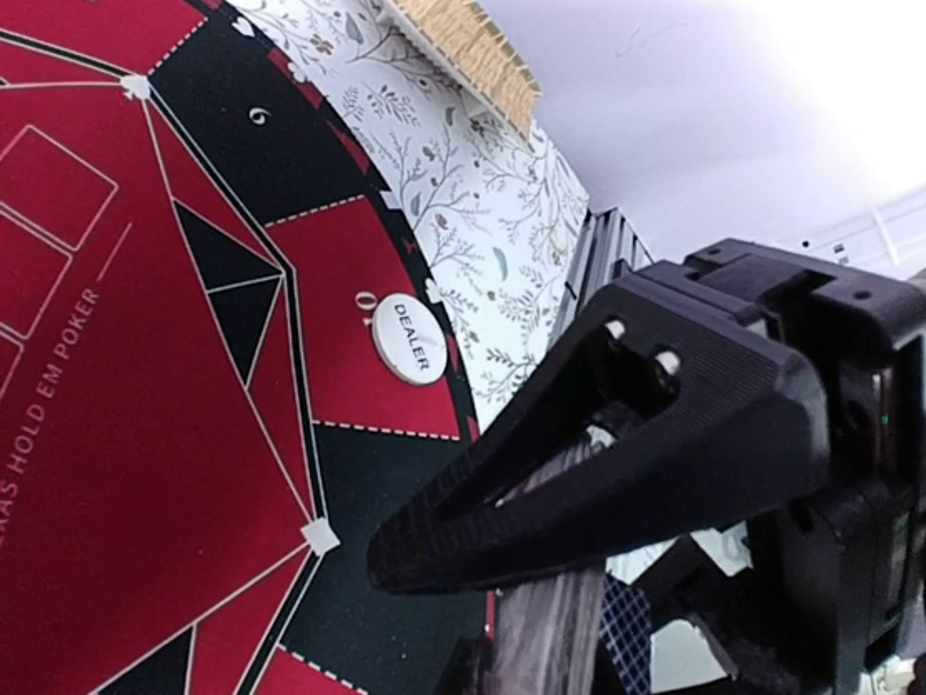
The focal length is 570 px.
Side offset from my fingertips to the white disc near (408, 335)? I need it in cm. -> Left by 5.9 centimetres.
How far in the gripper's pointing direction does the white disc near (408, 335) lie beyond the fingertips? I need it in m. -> 0.190 metres.
